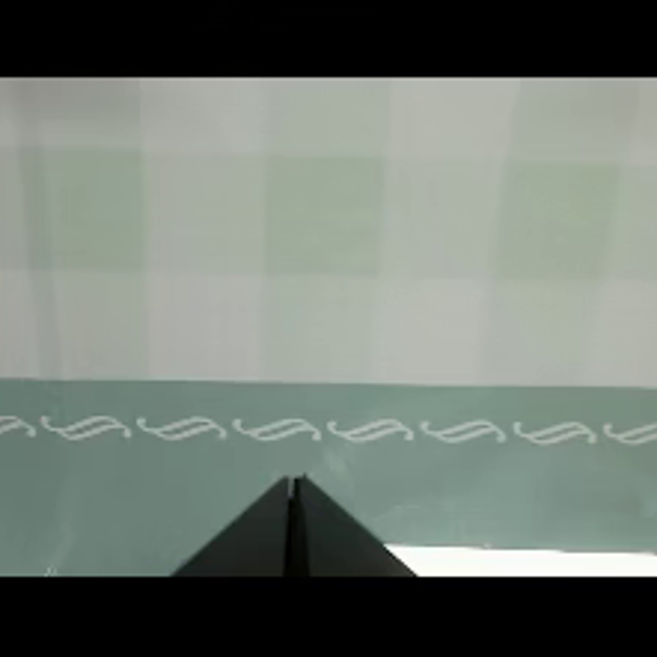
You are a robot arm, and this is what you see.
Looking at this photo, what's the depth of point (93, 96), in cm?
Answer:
Depth: 22.6 cm.
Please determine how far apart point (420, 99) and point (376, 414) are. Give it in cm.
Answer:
Roughly 11.9 cm in a straight line.
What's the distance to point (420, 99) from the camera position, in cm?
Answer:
Maybe 23.9 cm.
